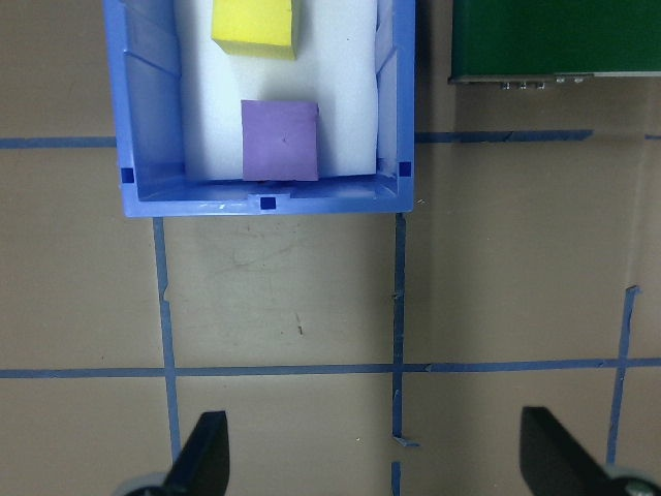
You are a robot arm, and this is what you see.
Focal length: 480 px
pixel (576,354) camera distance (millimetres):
507
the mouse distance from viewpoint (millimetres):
Not in frame.
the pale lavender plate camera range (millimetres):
Pale lavender plate not visible.
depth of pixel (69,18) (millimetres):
436
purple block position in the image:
(280,138)
